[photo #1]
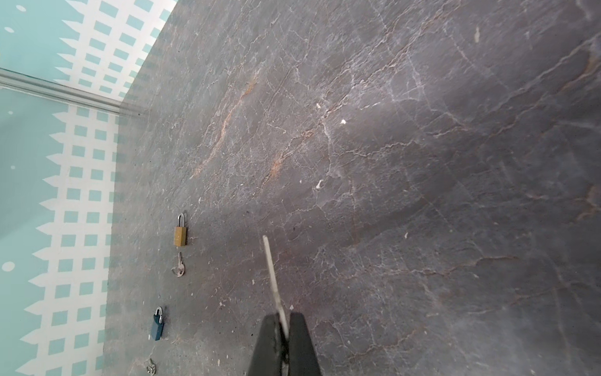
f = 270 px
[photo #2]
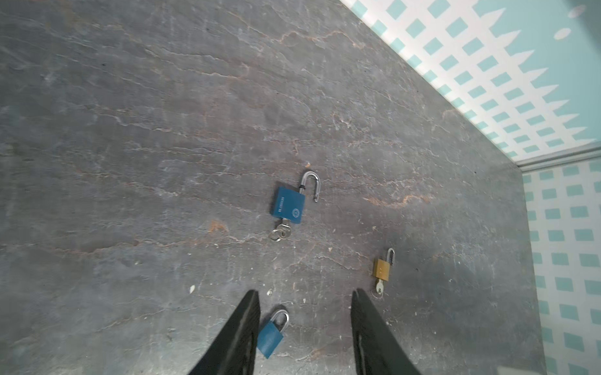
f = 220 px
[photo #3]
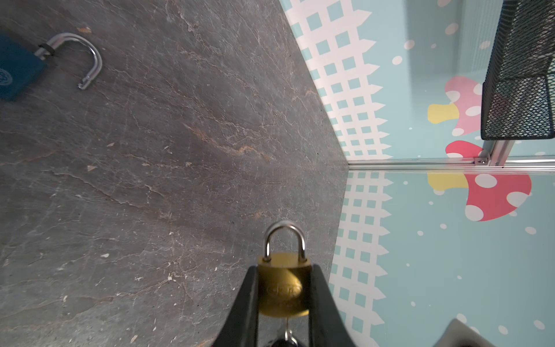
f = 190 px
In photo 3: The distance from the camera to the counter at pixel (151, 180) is 8.2 inches.
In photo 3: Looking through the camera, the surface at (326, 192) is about 23.7 inches away.
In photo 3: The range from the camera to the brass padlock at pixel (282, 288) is 3.1 inches.
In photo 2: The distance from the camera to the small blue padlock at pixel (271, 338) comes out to 9.2 inches.
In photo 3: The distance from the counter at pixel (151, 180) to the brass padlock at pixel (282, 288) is 7.7 inches.
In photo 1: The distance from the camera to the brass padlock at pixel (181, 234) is 14.1 inches.
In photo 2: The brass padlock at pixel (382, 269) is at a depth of 12.7 inches.
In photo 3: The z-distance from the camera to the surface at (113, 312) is 7.2 inches.
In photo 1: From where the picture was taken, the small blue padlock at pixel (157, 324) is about 15.2 inches away.
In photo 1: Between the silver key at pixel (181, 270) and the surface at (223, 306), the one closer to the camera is the surface at (223, 306).
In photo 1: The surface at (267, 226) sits 9.7 inches from the camera.
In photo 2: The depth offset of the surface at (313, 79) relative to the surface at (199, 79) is 3.3 inches.
